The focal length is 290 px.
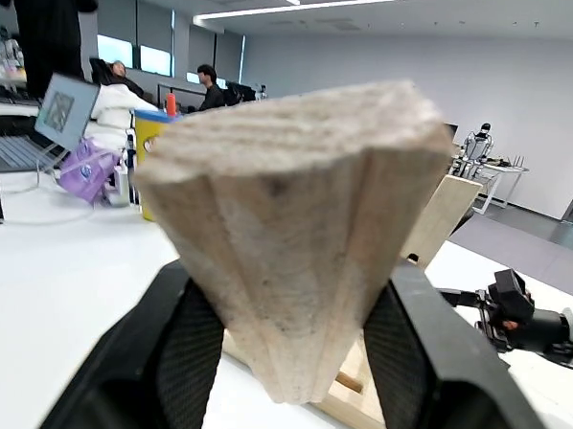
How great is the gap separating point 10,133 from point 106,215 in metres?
0.657

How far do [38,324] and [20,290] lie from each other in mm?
74

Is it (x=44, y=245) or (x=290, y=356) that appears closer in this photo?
(x=290, y=356)

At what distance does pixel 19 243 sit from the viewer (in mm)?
448

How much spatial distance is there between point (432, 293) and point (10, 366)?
0.375 metres

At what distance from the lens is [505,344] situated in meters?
0.306

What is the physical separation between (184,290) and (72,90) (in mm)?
1048

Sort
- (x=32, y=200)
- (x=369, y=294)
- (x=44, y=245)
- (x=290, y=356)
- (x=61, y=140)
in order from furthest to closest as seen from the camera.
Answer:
(x=61, y=140), (x=32, y=200), (x=44, y=245), (x=290, y=356), (x=369, y=294)

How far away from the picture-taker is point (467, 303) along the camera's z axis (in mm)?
354

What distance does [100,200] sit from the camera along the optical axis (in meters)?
0.642

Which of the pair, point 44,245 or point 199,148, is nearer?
point 199,148

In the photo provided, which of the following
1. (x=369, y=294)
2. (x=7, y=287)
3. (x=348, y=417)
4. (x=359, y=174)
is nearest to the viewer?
(x=359, y=174)

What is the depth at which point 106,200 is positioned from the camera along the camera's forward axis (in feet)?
2.116

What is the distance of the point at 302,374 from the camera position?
103 millimetres

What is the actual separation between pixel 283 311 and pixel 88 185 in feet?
2.191

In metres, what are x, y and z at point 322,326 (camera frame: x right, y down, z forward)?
(0.009, 0.029, 0.074)

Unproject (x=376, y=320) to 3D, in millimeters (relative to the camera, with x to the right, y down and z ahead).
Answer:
(23, 27, 72)

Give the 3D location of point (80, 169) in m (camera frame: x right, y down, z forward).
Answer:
(-0.409, -0.090, 0.591)

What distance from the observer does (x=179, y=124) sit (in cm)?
5.9

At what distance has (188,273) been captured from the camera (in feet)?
0.230

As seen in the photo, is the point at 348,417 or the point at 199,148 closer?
the point at 199,148

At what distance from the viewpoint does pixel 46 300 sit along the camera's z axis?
34.9cm

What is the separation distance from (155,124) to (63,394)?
55.6 centimetres
